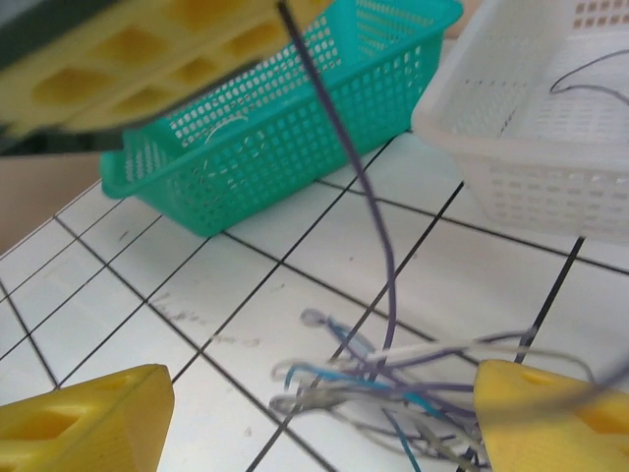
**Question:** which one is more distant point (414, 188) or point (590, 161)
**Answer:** point (414, 188)

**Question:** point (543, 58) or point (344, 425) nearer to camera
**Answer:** point (344, 425)

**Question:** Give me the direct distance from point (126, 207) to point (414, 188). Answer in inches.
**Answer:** 14.6

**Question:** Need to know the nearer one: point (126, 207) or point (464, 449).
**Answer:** point (464, 449)

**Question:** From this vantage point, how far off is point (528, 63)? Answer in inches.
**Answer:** 14.5

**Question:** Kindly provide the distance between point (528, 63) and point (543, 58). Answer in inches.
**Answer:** 1.6

